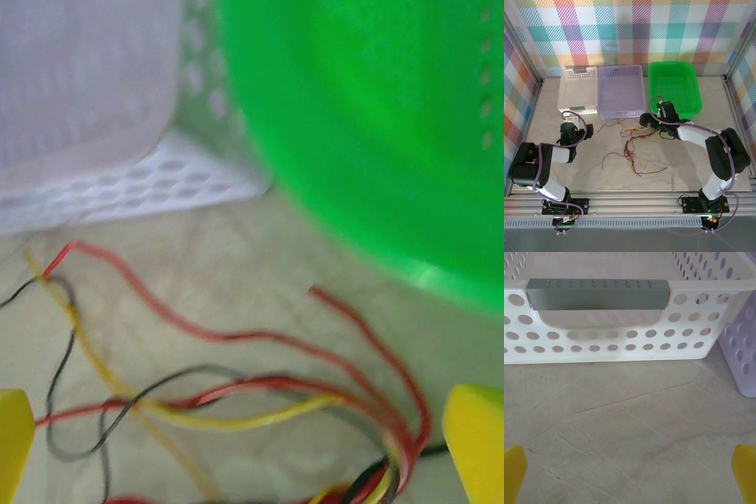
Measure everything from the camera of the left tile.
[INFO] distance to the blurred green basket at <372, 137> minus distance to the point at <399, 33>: -2.4 inches
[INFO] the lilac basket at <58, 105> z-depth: 10.1 inches
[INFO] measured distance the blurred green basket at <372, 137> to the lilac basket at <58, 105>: 9.7 inches
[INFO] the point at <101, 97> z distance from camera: 9.4 inches
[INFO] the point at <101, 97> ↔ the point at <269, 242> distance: 5.7 inches
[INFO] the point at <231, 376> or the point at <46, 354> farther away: the point at <46, 354>
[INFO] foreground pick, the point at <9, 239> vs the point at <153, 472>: the point at <153, 472>
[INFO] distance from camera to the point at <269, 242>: 6.9 inches
